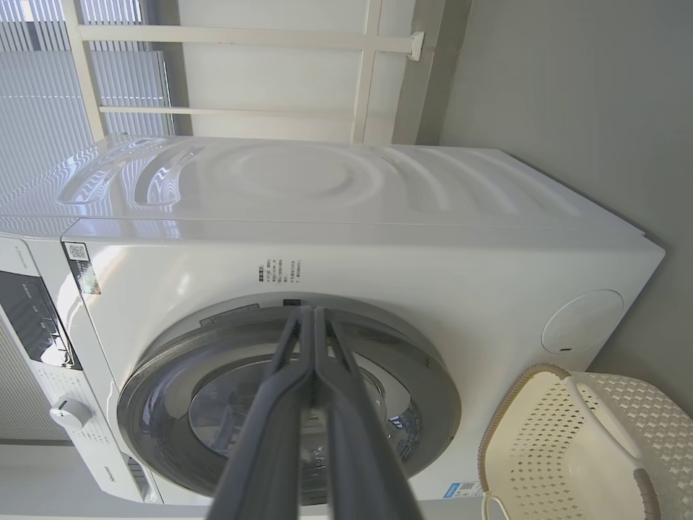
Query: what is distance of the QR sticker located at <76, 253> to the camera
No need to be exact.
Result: Around 334 mm.
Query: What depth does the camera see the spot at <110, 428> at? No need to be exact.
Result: Around 479 mm.
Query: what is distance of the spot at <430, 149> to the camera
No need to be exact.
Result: Around 671 mm.
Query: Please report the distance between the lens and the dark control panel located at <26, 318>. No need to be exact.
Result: Around 375 mm.
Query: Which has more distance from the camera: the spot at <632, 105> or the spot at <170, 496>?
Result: The spot at <170, 496>.
